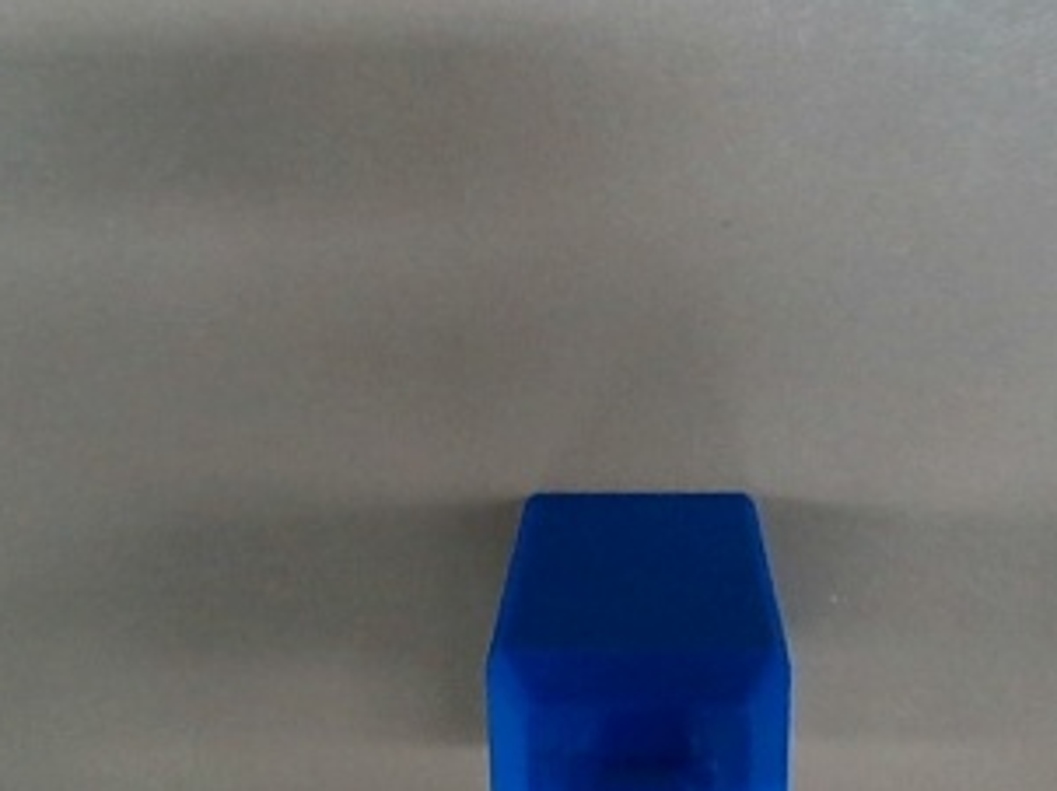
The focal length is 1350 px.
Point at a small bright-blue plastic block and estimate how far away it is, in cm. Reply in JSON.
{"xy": [638, 670], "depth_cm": 20.0}
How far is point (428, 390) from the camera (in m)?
0.262
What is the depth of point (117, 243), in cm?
25.6
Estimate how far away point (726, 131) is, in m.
0.250
